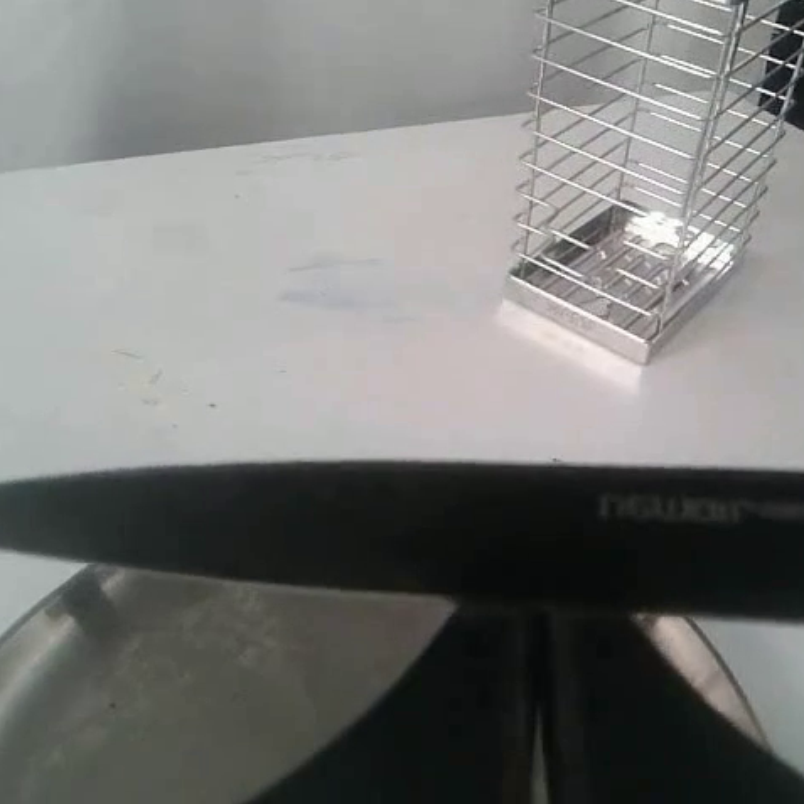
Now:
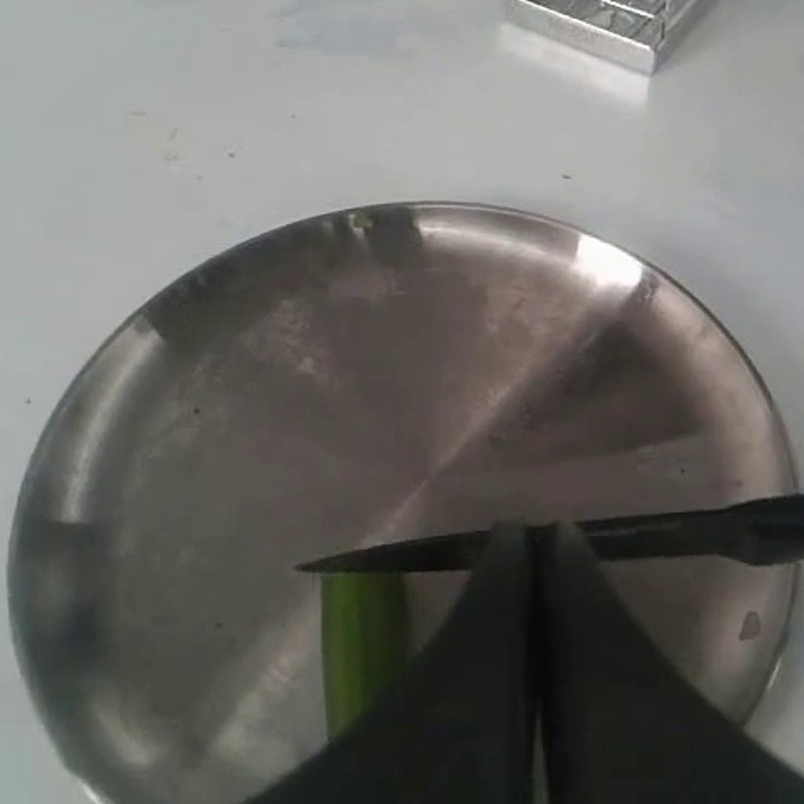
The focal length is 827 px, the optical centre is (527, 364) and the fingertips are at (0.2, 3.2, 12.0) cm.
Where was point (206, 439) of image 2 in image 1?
[119, 740]
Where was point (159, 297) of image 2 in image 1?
[76, 579]
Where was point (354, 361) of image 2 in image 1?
[309, 656]
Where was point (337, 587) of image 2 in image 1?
out of view
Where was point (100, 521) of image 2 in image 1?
out of view
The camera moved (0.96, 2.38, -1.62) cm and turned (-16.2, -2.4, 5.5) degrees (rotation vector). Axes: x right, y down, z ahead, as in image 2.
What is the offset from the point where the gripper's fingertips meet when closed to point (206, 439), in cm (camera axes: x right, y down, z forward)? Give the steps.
In image 1: (119, 740)
Lens distortion: small
Without the rotation = (119, 740) rotated by (16.2, 2.4, -5.5) degrees = (217, 511)
Parallax in y = 511 - 439 = 72 px
Pixels from centre = 511 - 364 = 147 px
Depth = (focal length · move down - pixels from centre · move ahead) / parallax = (827 · 2.38 - 147 · (-1.62)) / 72 = (1968.26 - (-238.14)) / 72 = 2206.4 / 72 = 30.6 cm
Right of the camera = (x - centre x) · depth / focal length = (206 - 527) · 30.6 / 827 = -11.9 cm
Down from the camera = (y - centre y) · depth / focal length = (439 - 364) · 30.6 / 827 = 2.8 cm
Offset = (right, down, depth) - fingertips = (-11.9, 2.8, 30.6) - (0.2, 3.2, 12.0) = (-12.1, -0.4, 18.6) cm
Between the fingers? no
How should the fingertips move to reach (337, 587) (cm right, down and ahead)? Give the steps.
In image 1: out of view, so can't triangulate
Estimated depth ≈ 25.4 cm
Right of the camera = (x - centre x) · depth / focal length = (337 - 527) · 25.4 / 827 = -5.8 cm
Down from the camera = (y - centre y) · depth / focal length = (587 - 364) · 25.4 / 827 = 6.8 cm
Offset = (right, down, depth) - fingertips = (-5.8, 6.8, 25.4) - (0.2, 3.2, 12.0) = (-6.0, 3.6, 13.4) cm
Between the fingers? no
